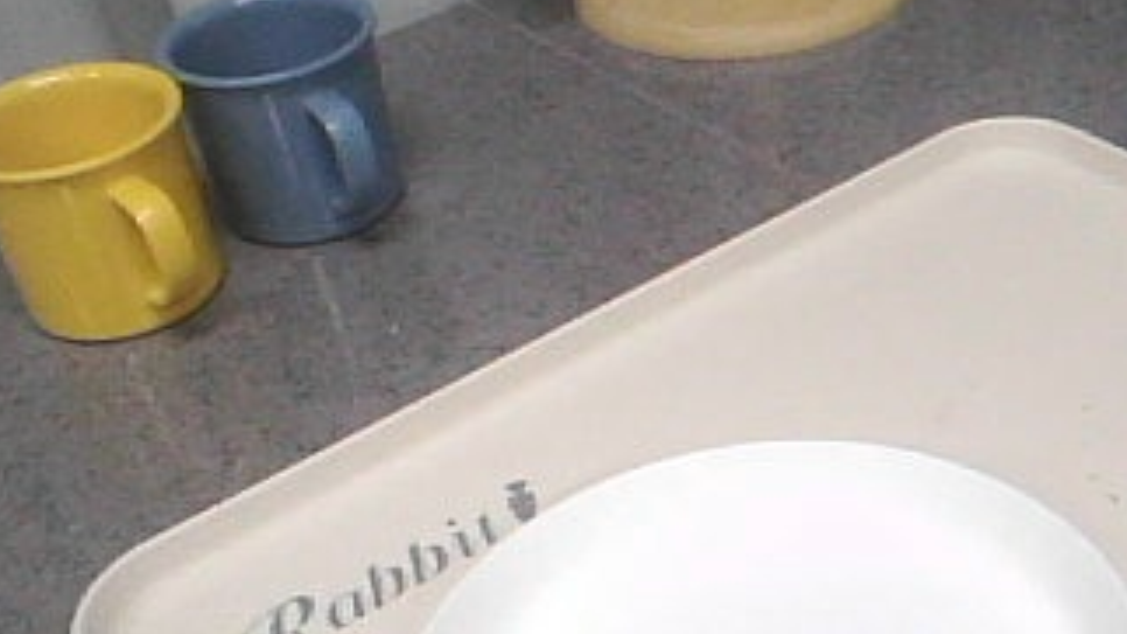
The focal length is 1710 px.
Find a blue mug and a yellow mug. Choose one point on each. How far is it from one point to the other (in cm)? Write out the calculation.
Blue mug: pixel (278, 68), depth ~ 62.0 cm
Yellow mug: pixel (75, 162), depth ~ 58.3 cm
Difference in the image plane ~ 7.1 cm
Depth difference = 62.0 - 58.3 = 3.7 cm
Total distance = sqrt(difference in the image plane**2 + depth difference**2) = sqrt(7.1**2 + 3.7**2) = 8.0 cm
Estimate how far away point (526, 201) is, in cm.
63.3
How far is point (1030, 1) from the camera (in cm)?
72.3
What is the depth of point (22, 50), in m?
0.65
